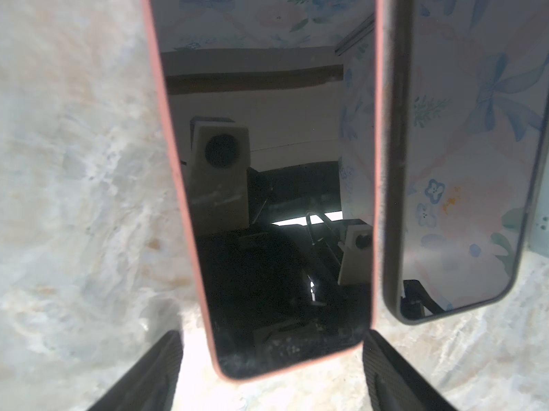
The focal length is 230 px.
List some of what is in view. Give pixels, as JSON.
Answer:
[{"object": "phone", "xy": [268, 178]}]

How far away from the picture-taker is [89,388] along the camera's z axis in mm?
91

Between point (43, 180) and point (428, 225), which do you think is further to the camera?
point (428, 225)

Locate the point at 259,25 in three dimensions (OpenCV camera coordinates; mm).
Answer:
(-5, -58, 81)

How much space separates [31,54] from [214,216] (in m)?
0.070

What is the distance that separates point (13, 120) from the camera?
70 mm

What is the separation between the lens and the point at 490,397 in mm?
154

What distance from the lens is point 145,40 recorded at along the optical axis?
7.4cm

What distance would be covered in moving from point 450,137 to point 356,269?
0.064m

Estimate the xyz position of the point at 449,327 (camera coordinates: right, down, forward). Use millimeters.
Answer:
(101, 66, 132)

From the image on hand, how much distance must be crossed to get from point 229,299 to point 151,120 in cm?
6.7

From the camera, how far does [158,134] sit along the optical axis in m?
0.080

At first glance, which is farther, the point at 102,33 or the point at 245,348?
the point at 245,348

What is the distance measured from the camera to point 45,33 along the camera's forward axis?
0.068m

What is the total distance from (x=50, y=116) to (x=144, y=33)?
0.039 meters

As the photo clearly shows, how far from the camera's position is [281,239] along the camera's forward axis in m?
0.092

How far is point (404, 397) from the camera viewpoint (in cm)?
6.4
